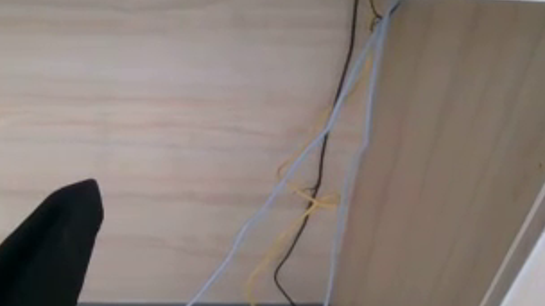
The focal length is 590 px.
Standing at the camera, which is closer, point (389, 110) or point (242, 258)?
point (389, 110)

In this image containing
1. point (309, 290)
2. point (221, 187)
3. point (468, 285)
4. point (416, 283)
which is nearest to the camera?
point (468, 285)

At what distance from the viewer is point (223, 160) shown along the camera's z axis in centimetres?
112.3

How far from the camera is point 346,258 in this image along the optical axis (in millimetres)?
1199

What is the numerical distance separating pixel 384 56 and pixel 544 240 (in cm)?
52.0

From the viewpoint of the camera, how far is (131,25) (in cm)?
95.7

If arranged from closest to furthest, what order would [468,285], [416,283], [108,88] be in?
[468,285], [416,283], [108,88]

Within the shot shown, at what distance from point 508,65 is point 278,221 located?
0.742 meters

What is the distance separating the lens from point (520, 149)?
51.1 cm

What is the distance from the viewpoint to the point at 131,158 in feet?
3.678

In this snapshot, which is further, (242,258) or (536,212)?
(242,258)

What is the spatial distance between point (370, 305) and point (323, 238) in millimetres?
276

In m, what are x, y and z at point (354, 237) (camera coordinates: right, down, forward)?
(0.161, 0.165, 1.146)

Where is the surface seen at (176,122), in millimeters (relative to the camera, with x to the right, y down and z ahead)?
(-163, -49, 1069)

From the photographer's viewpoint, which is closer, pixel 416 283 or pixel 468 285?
pixel 468 285

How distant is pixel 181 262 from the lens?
4.300 ft

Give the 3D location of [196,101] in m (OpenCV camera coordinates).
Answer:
(-0.125, -0.084, 1.041)

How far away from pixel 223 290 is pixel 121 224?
0.980ft

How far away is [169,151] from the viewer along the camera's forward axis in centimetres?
111.2

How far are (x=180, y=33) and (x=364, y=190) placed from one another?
411 mm

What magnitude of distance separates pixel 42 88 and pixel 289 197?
19.08 inches

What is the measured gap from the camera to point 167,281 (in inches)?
53.31

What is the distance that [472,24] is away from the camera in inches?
24.92
